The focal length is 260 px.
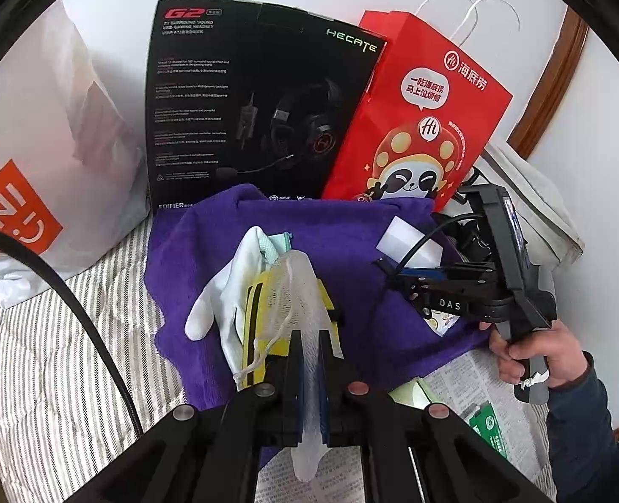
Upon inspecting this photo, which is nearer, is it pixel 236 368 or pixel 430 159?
pixel 236 368

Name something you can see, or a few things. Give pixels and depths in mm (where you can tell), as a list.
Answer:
- teal cloth (279, 243)
- yellow pouch (266, 317)
- purple towel (355, 317): 245 mm
- white plastic bag (37, 169)
- translucent white mesh bag (300, 287)
- black headset box (253, 105): 207 mm

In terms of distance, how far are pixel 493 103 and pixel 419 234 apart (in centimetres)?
23.5

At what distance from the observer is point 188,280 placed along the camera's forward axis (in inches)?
7.33

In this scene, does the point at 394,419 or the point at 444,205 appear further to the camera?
the point at 444,205

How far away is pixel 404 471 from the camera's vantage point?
0.041m

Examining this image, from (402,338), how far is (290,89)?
26.5 centimetres

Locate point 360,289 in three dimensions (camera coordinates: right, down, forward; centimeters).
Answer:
(5.4, 4.0, 26.9)

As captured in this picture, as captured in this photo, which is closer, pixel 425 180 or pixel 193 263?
pixel 193 263

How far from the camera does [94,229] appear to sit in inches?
6.95

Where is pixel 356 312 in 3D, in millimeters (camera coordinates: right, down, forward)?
(46, 60, 248)

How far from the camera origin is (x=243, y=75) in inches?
7.11

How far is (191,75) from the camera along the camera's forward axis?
162mm

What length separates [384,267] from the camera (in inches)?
11.88

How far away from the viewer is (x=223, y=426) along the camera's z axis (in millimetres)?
57

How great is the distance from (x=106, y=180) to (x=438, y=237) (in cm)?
40.0

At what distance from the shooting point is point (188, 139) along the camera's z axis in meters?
0.209

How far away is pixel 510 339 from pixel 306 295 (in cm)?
19.4
